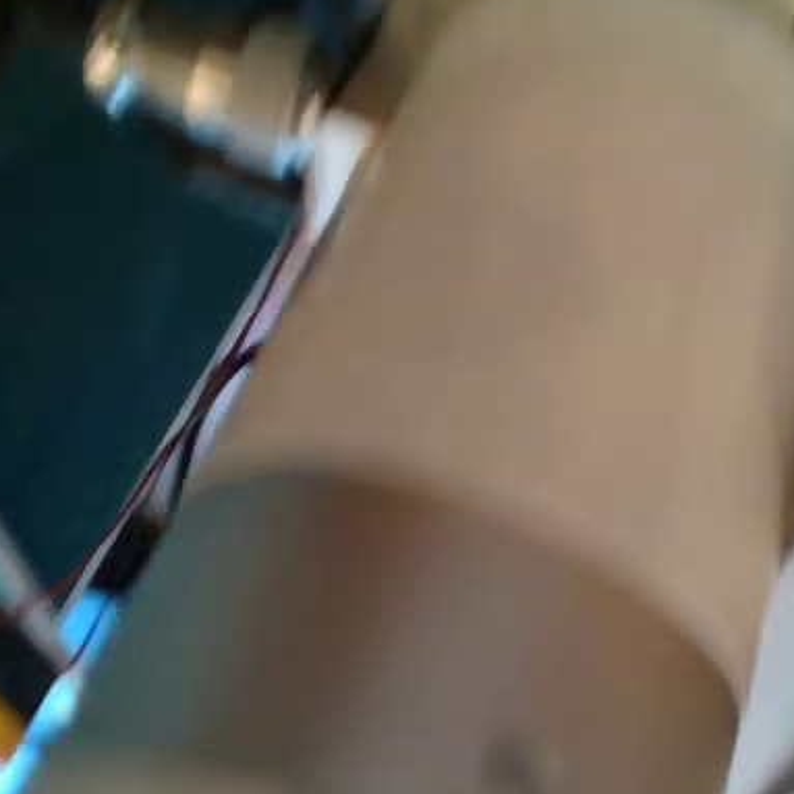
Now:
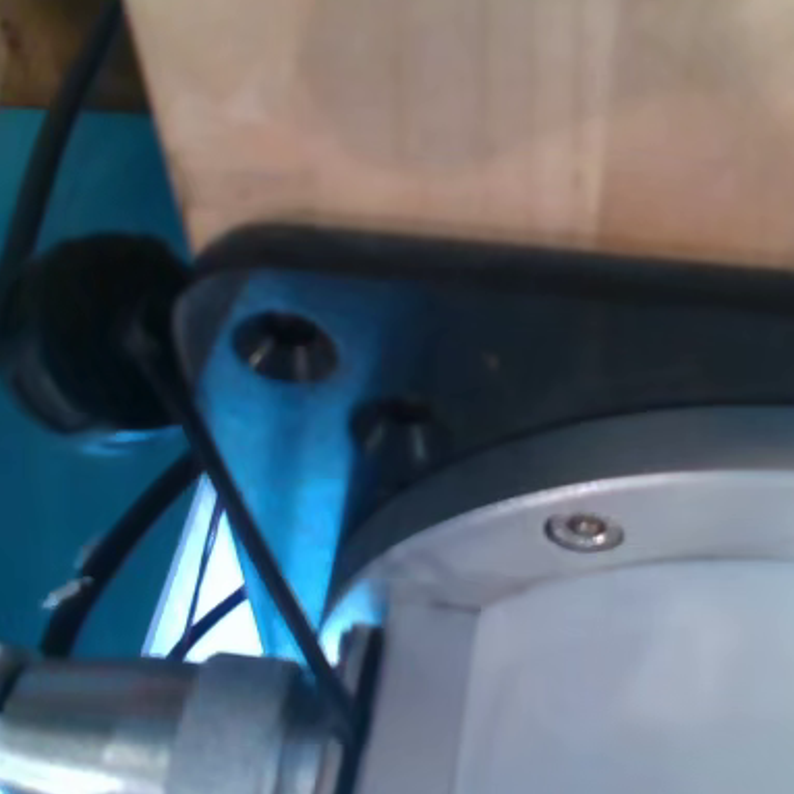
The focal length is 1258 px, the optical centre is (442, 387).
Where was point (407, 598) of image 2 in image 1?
[397, 24]
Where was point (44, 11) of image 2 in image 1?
out of view
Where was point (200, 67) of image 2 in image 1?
out of view
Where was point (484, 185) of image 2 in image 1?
out of view
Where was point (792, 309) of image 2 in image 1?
out of view
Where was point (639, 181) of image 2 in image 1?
out of view
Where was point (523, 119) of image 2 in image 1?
out of view
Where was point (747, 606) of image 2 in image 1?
[594, 15]
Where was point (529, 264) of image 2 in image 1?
out of view
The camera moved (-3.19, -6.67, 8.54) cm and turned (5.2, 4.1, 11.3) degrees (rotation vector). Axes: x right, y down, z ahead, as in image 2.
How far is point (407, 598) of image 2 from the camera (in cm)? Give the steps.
Same point in image 1: (397, 24)
Lens distortion: small
Corrected for the turn = (397, 24) rotated by (-5.2, -4.1, -11.3) degrees = (251, 166)
Shift in y = 166 - 598 = -432 px
Pixels from centre = 166 - 387 = -221 px
Depth = (focal length × move down - pixels from centre × move ahead) / shift = (1258 × (-6.67) - (-221) × 8.54) / (-432) = (-8390.86 - (-1887.34)) / (-432) = -6503.52 / (-432) = 15.1 cm
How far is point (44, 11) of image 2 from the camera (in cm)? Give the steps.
Same point in image 1: out of view, so can't triangulate
Depth ≈ 110.3 cm
